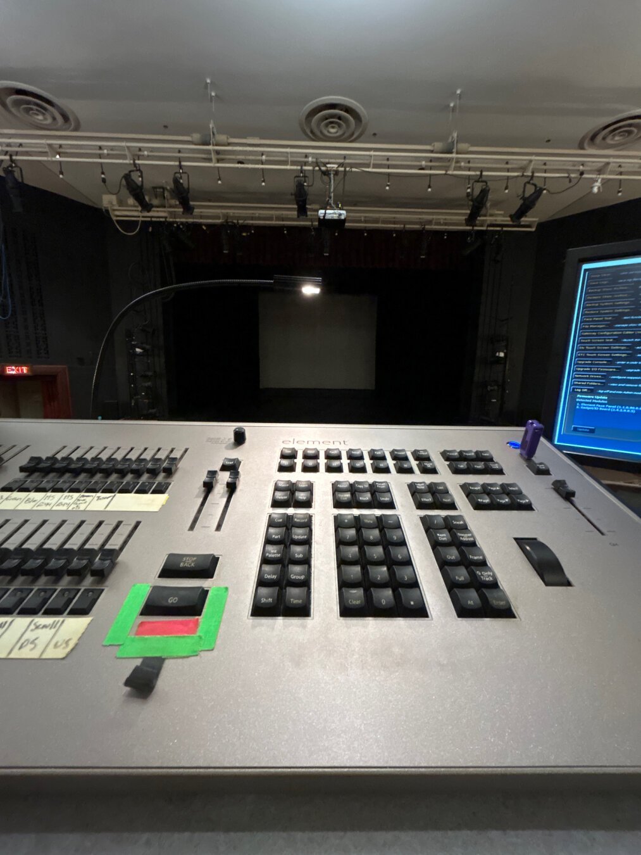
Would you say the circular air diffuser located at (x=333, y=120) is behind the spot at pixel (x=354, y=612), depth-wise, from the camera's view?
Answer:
yes
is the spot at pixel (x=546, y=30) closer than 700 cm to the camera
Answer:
yes
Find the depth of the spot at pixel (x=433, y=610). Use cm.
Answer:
approx. 95.9 cm
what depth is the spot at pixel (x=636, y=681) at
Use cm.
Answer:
approx. 85.7 cm
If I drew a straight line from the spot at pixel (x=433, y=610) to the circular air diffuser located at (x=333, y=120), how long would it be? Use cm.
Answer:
approx. 431.4 cm
